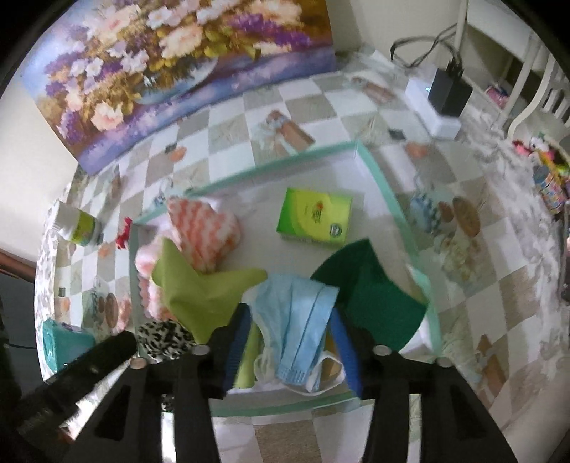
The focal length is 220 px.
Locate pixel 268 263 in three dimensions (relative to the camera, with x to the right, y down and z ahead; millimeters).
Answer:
(-19, 12, 210)

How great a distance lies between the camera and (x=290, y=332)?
15.0 cm

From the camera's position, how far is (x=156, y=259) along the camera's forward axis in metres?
0.191

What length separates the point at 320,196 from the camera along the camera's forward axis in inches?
7.70

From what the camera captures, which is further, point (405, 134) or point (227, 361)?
point (405, 134)

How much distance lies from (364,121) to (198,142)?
0.784ft

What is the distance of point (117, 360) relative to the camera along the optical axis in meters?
0.088

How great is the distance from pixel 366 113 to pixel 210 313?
0.305 metres

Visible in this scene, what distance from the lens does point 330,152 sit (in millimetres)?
214

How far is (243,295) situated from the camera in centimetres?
17.7

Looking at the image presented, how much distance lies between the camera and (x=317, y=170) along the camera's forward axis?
0.228 meters

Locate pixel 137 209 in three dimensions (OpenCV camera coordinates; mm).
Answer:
(-230, -63, 270)

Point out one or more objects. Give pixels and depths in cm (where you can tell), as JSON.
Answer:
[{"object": "dark green sponge cloth", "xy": [374, 296], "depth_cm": 16.1}, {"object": "lime green cloth", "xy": [200, 289], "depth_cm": 15.9}, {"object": "scrunchie", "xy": [162, 337], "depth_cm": 13.8}, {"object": "light blue face mask", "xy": [298, 322], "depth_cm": 14.9}, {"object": "flower painting", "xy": [171, 64]}, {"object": "pink fluffy cloth", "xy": [203, 232], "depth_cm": 19.7}]

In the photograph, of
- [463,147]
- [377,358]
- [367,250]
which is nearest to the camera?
[377,358]

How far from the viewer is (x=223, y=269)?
0.703 feet

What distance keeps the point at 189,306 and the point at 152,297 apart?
0.063 m

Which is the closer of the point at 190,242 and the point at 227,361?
the point at 227,361

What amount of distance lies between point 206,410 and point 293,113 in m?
0.322
